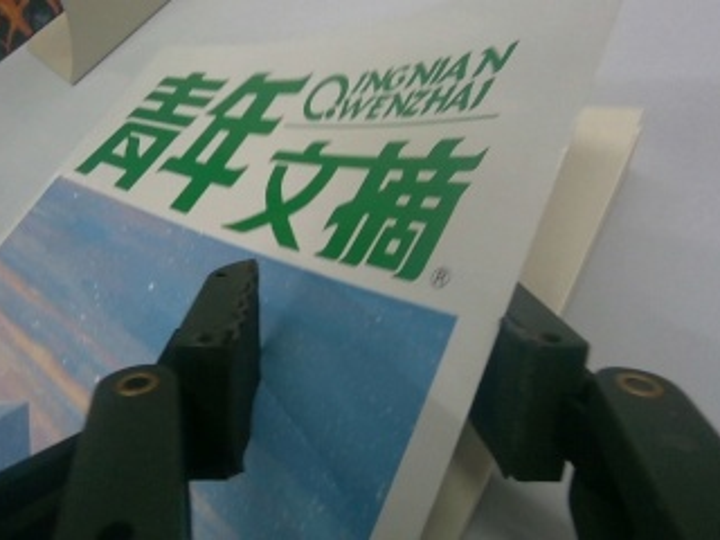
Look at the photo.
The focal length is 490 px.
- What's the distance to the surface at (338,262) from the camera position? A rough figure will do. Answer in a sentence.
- It's about 4 inches away.
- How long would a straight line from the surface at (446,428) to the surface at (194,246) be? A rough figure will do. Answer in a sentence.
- They're about 4 inches apart.
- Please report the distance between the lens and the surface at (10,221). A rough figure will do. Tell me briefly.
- 8 inches.
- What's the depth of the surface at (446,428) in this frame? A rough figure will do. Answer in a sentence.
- I'd estimate 3 inches.
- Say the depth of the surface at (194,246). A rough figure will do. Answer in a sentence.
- The depth is 6 inches.
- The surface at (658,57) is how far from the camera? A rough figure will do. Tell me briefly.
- Roughly 6 inches from the viewpoint.
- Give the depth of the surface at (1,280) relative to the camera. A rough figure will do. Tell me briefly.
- Looks like 6 inches.
